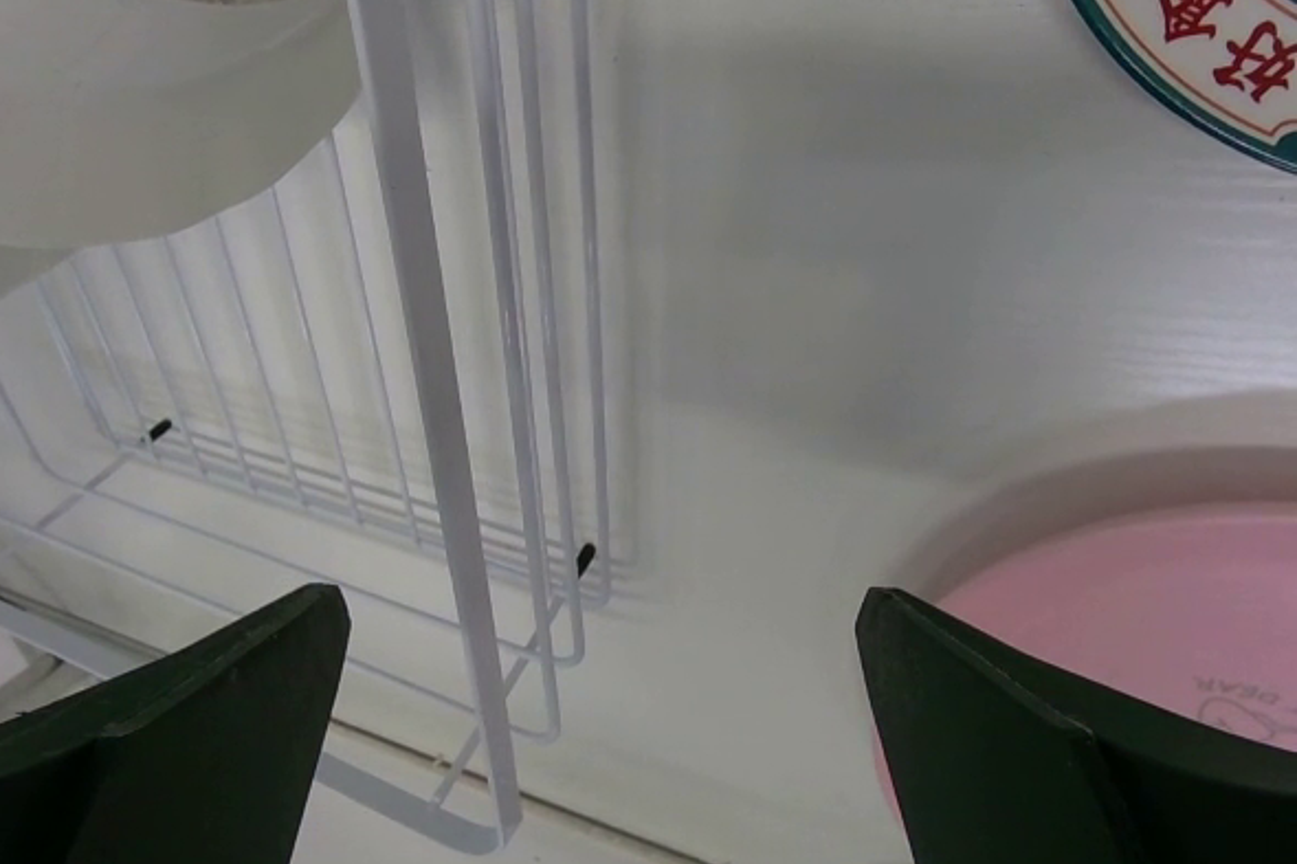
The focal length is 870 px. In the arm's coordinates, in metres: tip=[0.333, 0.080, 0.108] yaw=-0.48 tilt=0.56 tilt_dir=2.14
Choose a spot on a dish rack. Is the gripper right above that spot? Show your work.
Dish rack: pixel (264, 366)
Spot straight below the gripper: (806, 340)
Gap right in the picture ≈ -0.223 m
Gap up in the picture ≈ -0.059 m
Picture right, in the arm's axes = (cos(yaw), sin(yaw)) = (cos(-0.48), sin(-0.48)) = (0.887, -0.462)
Picture up, in the arm's axes = (-sin(yaw), cos(yaw)) = (0.462, 0.887)
Move = gap right · picture right + gap up · picture up = -0.223 · (0.887, -0.462) + (-0.059) · (0.462, 0.887) = (-0.225, 0.051) m
Goal = tip + move = (0.333, 0.080) + (-0.225, 0.051) = (0.108, 0.131) m
Length of the move = √((-0.225)² + 0.051²) = 0.231 m
Lined up (within 0.02 m)? 0.231 ≥ 0.02, so no
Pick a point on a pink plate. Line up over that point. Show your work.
Pink plate: pixel (1168, 607)
Spot straight below the gripper: (806, 340)
Gap right in the picture ≈ 0.107 m
Gap up in the picture ≈ -0.054 m
Picture right, in the arm's axes = (cos(yaw), sin(yaw)) = (cos(-0.48), sin(-0.48)) = (0.887, -0.462)
Picture up, in the arm's axes = (-sin(yaw), cos(yaw)) = (0.462, 0.887)
Move = gap right · picture right + gap up · picture up = 0.107 · (0.887, -0.462) + (-0.054) · (0.462, 0.887) = (0.070, -0.097) m
Goal = tip + move = (0.333, 0.080) + (0.070, -0.097) = (0.403, -0.017) m
Length of the move = √(0.070² + (-0.097)²) = 0.120 m
Lined up to begin with (within 0.02 m)? 0.120 ≥ 0.02, so no
